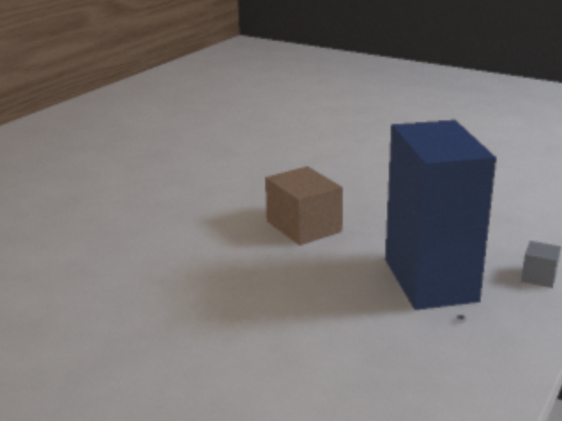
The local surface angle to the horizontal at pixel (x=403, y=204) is 90°.
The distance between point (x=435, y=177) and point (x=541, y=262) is 19.7 cm.
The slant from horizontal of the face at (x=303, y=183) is 0°.
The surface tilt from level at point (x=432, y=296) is 90°.
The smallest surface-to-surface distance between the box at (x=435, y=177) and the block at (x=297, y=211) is 8.9 cm.
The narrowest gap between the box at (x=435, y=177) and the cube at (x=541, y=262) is 6.5 cm.
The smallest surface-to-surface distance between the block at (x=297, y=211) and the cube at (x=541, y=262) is 24.0 cm.
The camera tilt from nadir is 63°.
